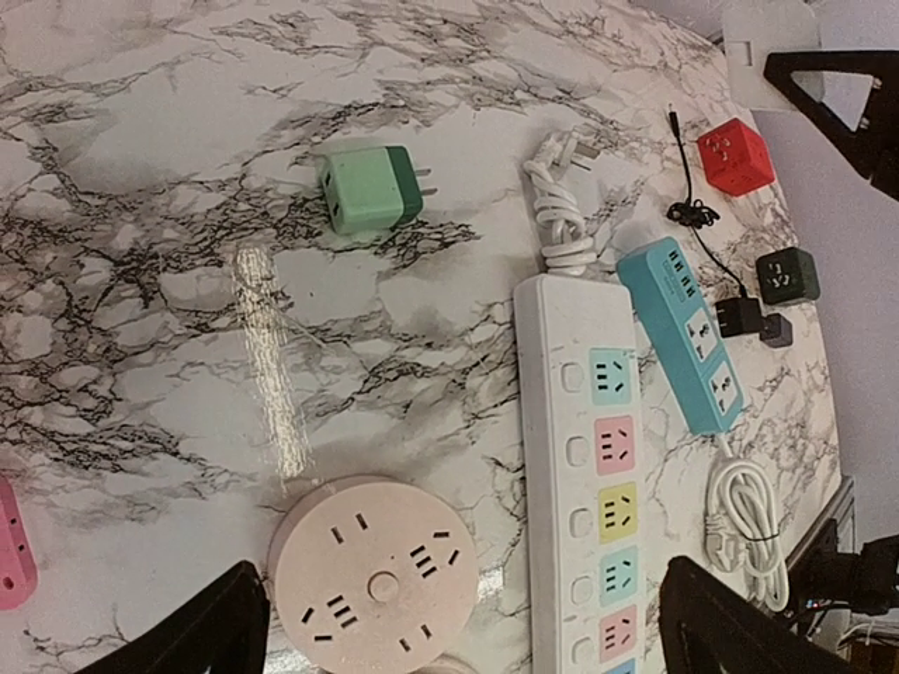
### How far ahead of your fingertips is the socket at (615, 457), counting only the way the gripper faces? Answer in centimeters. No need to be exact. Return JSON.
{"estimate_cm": 16}

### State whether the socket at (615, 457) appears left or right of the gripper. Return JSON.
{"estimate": "right"}

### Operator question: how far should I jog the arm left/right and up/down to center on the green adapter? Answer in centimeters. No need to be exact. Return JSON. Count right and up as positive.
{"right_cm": -4, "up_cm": 6}

